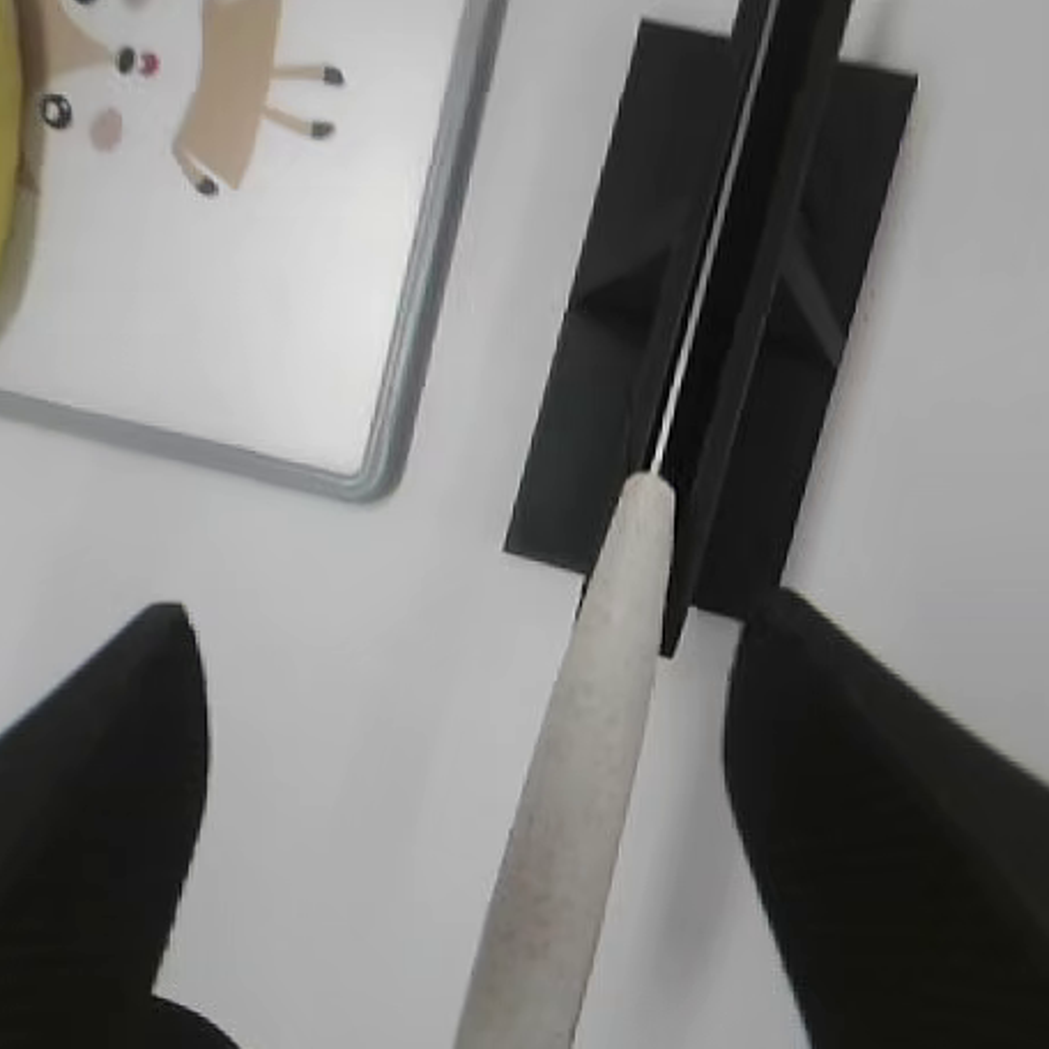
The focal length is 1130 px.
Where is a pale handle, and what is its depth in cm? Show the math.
Location: (546, 916)
Endpoints: (535, 757), (634, 781)
Apparent size = sqrt((634 - 535)^2 + (781 - 757)^2) = 102 px
Physical size: about 1.7 cm
Distance = focal length * physical size / apparent size = 1130 * 1.7 / 102 = 18.8 cm
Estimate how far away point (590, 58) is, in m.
0.328
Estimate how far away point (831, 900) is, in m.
0.096
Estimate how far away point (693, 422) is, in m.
0.210
